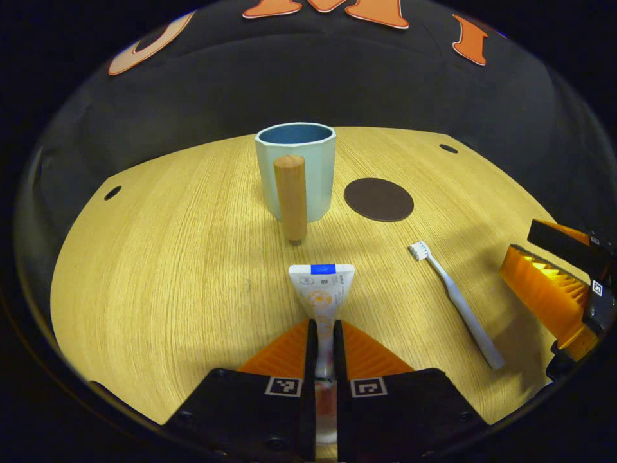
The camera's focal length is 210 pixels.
The depth of the point at (x=211, y=125) exceeds that of the point at (x=219, y=360) by 29 cm.
The depth of the point at (x=153, y=292) exceeds that of the point at (x=446, y=327) by 3 cm.
The depth of the point at (x=299, y=235) exceeds that of the point at (x=233, y=306) by 3 cm.
